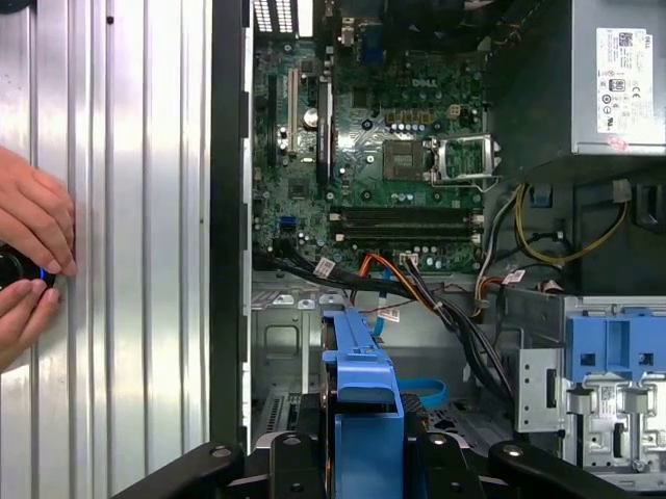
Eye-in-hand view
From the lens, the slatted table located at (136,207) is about 44cm away.
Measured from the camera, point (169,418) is 44cm away.
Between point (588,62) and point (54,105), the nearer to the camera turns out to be point (588,62).
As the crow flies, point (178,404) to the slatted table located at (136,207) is 22cm.
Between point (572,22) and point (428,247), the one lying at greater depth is point (428,247).
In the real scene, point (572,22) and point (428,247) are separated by 23cm, point to point.
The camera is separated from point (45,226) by 40cm.
